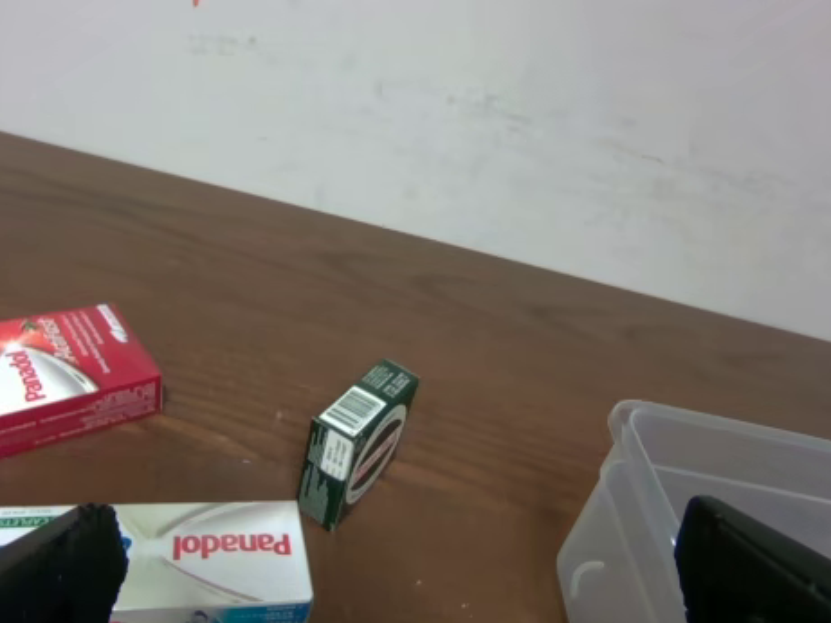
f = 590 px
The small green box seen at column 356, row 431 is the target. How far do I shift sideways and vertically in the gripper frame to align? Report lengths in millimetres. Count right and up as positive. [-13, -85]
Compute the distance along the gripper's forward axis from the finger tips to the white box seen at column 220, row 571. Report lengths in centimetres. 9.1
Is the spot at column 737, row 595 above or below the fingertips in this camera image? below
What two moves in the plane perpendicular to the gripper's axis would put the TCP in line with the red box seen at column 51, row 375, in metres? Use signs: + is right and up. [-0.166, -0.078]
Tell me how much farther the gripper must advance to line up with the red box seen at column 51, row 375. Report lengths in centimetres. 17.7
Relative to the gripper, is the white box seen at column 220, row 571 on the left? yes
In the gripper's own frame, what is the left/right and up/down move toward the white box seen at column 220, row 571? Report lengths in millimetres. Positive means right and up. [-64, -116]
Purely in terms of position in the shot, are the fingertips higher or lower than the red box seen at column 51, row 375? lower
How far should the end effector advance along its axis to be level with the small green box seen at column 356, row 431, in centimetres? 14.1
